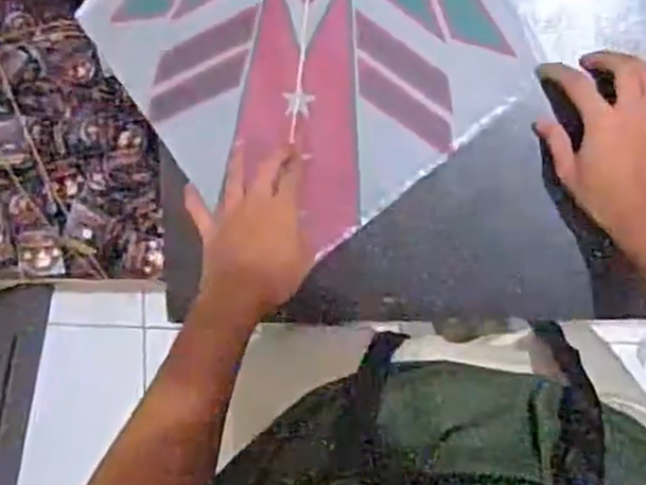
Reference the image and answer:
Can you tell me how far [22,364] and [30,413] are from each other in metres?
0.101

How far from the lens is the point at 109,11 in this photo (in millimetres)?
708

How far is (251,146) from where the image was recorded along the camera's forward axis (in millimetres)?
712

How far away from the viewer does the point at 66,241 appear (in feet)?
3.516

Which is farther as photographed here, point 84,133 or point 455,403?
point 84,133

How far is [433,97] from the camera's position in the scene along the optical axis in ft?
2.253

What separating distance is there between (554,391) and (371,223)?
26.2 cm

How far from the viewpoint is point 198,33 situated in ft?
2.341

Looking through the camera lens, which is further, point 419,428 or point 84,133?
point 84,133

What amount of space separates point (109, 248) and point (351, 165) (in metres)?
0.490

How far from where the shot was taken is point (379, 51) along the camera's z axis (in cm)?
69.0

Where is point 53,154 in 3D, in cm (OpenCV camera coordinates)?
(-37.1, -12.3, 105.7)

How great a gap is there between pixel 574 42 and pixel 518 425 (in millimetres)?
354

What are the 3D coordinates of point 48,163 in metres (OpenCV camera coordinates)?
(-0.378, -0.110, 1.057)

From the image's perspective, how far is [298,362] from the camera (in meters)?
0.693

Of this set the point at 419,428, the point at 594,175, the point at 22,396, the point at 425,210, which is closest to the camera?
the point at 419,428

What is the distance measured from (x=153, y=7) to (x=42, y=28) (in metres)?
0.386

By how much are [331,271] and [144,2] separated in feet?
1.009

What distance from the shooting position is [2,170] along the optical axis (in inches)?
41.21

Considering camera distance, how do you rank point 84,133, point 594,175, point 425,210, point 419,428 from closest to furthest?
point 419,428 < point 594,175 < point 425,210 < point 84,133

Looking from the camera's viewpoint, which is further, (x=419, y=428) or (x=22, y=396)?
(x=22, y=396)

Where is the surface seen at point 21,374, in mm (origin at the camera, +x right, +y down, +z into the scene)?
(-591, 250, 1569)

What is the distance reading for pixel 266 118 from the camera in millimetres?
711
